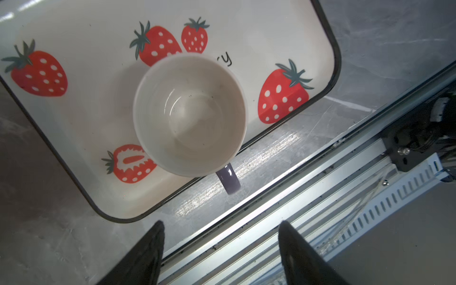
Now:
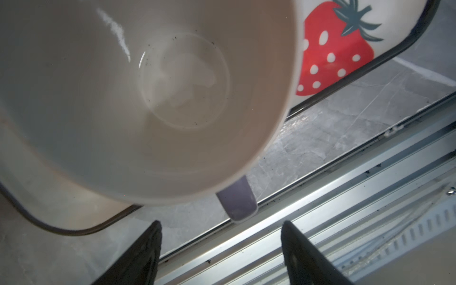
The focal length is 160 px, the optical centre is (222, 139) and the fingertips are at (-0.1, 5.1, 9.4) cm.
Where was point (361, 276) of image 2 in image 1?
[333, 255]
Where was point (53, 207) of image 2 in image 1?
[111, 203]
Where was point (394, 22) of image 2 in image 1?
[319, 78]
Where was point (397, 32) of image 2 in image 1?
[321, 83]
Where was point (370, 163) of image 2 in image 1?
[324, 165]
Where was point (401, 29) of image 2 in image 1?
[323, 82]
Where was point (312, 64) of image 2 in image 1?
[273, 104]
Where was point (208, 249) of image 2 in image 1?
[213, 237]
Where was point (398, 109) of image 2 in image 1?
[335, 128]
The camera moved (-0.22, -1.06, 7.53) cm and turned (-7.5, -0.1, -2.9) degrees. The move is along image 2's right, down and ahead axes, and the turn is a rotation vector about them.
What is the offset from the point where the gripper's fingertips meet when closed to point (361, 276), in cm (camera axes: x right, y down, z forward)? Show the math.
Match in image 1: (333, 255)
Lens distortion: small
Without the rotation = (333, 255) rotated by (7.5, 0.1, 2.9) degrees = (319, 231)
Parallax in y = 231 - 276 = -45 px
Pixels from centre = 231 - 139 = 92 px
Depth = (focal length * move down - pixels from centre * move ahead) / parallax = (160 * (-1.06) - 92 * 7.53) / (-45) = (-169.6 - 692.76) / (-45) = -862.36 / (-45) = 19.2 cm
Right of the camera ~ 16.7 cm
Down from the camera ~ 15.3 cm
From the fingertips = (right, down, depth) - fingertips = (16.7, 15.3, 19.2) - (-0.1, 5.1, 9.4) = (16.8, 10.2, 9.8) cm
Would closing now pinch that exact spot? no
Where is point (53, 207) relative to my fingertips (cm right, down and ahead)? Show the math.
Match in image 1: (111, 203)
Lens distortion: small
Without the rotation = (111, 203) rotated by (7.5, 0.1, 2.9) degrees = (113, 174)
Parallax in x = 113 - 53 = 60 px
Pixels from centre = 113 - 222 = -109 px
Depth = (focal length * move right - pixels from centre * move ahead) / parallax = (160 * (-0.22) - (-109) * 7.53) / 60 = (-35.2 - (-820.77)) / 60 = 785.57 / 60 = 13.1 cm
Right of the camera ~ -13.8 cm
Down from the camera ~ 5.2 cm
From the fingertips = (right, down, depth) - fingertips = (-13.8, 5.2, 13.1) - (-0.1, 5.1, 9.4) = (-13.7, 0.1, 3.7) cm
Would closing now pinch that exact spot? no
